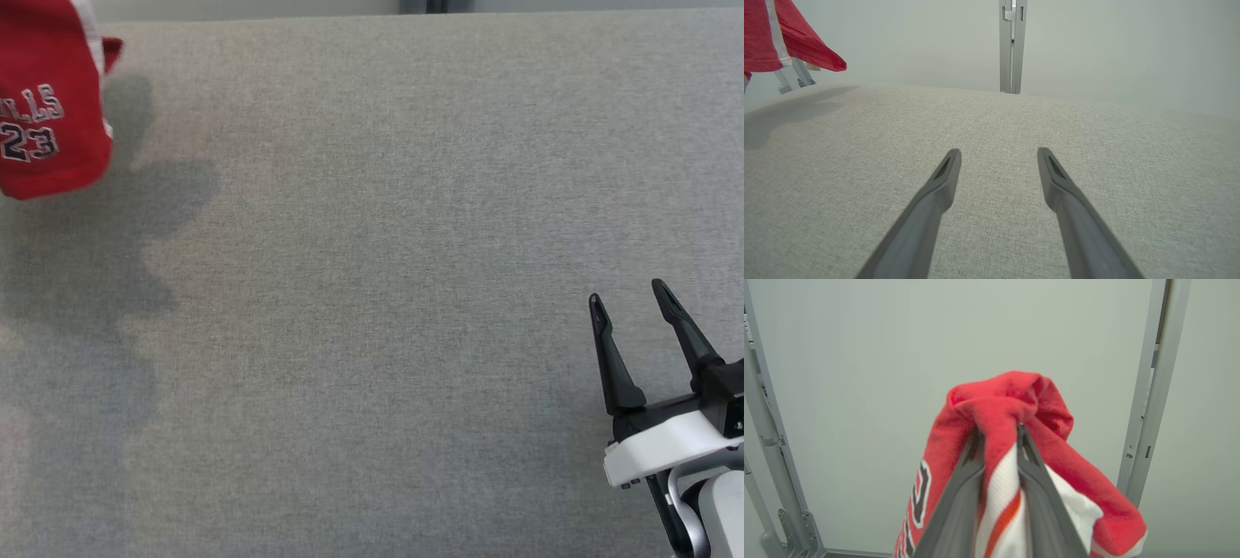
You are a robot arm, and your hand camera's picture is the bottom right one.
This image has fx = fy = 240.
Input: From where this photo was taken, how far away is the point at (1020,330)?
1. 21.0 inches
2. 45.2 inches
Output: 1
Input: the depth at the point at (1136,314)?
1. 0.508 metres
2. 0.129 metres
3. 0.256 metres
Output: 1
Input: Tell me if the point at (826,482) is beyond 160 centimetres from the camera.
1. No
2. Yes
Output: 1
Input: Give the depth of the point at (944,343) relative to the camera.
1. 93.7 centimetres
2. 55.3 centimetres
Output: 2
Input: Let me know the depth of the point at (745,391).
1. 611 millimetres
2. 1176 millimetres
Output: 1
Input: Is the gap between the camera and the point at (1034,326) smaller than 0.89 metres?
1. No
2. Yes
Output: 2
